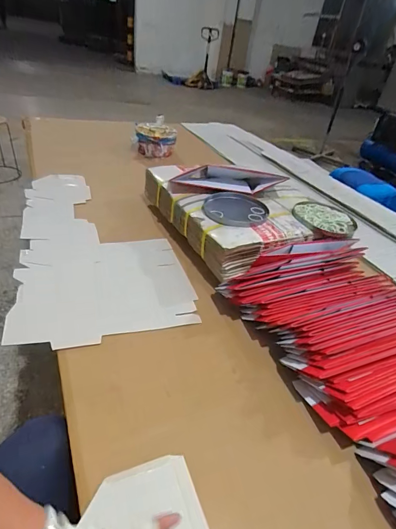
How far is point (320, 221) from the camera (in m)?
0.872
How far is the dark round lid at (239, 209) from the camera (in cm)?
85.1
